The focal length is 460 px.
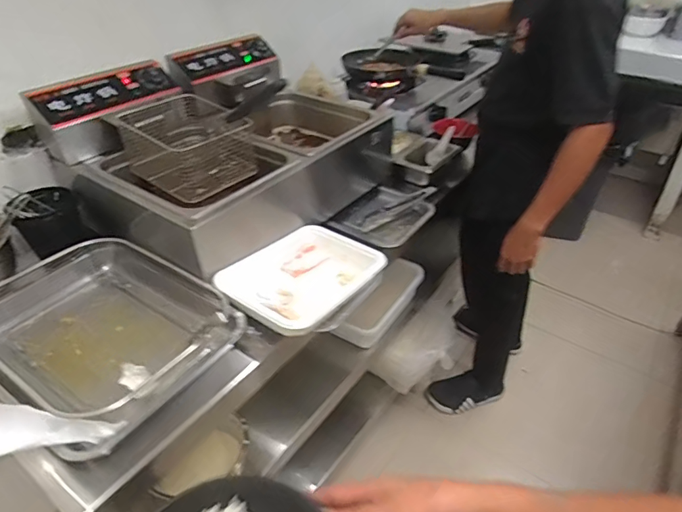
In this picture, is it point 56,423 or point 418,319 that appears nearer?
point 56,423

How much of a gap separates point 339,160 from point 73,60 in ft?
1.951

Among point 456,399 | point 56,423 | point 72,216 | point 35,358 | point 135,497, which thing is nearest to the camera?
point 56,423

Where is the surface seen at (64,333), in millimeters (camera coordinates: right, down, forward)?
(-439, 123, 759)

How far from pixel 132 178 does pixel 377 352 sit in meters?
0.783

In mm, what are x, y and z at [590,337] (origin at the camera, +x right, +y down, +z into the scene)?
(936, 304, 1670)

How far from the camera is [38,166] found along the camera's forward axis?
933 mm

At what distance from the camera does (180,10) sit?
41.82 inches

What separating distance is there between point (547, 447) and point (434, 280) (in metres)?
0.747

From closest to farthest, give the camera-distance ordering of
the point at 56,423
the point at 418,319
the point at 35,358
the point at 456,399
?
the point at 56,423, the point at 35,358, the point at 418,319, the point at 456,399

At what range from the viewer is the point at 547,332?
66.87 inches

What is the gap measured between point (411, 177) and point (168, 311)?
630 millimetres

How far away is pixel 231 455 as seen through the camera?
949 millimetres

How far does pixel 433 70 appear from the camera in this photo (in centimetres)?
125.3

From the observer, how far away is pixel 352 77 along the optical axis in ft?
4.414

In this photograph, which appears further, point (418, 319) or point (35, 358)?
point (418, 319)

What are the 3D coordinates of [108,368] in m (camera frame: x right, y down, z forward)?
(-0.350, 0.170, 0.715)

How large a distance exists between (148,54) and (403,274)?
2.641 feet

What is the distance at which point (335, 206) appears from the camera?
1.358 m

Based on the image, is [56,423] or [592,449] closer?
[56,423]

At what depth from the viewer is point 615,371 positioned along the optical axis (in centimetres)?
159.2

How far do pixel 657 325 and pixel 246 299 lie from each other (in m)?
2.176

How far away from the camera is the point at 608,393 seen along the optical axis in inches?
62.84
